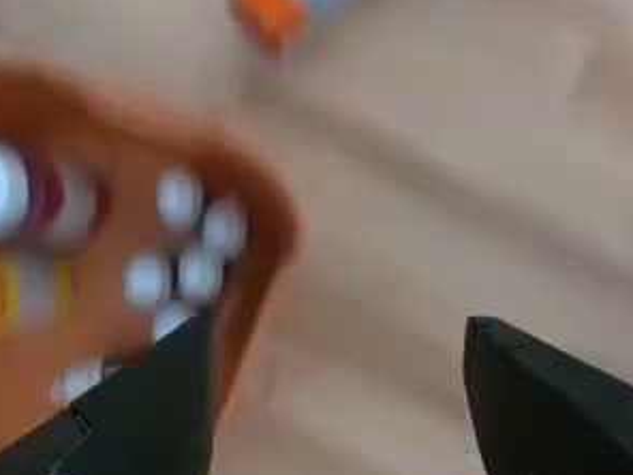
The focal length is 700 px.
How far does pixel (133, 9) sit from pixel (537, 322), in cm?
22.8

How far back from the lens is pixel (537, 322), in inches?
12.3

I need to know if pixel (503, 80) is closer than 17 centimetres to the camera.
no

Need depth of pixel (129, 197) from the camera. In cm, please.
30.8

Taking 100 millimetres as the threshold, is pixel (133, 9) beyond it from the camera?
yes

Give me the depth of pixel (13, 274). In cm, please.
24.8

